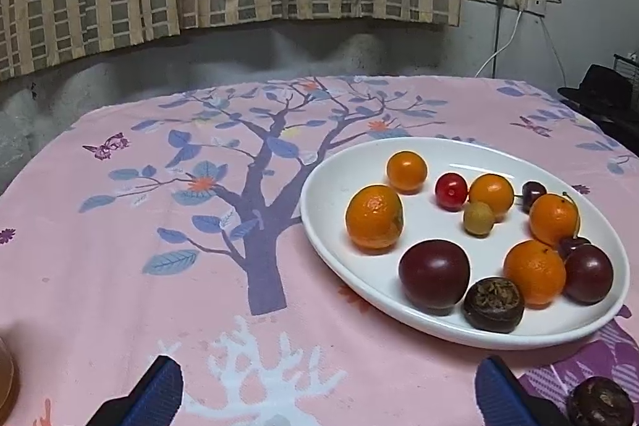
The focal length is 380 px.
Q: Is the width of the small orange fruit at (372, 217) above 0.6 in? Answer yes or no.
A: Yes
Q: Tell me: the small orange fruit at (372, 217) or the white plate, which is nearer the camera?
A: The small orange fruit
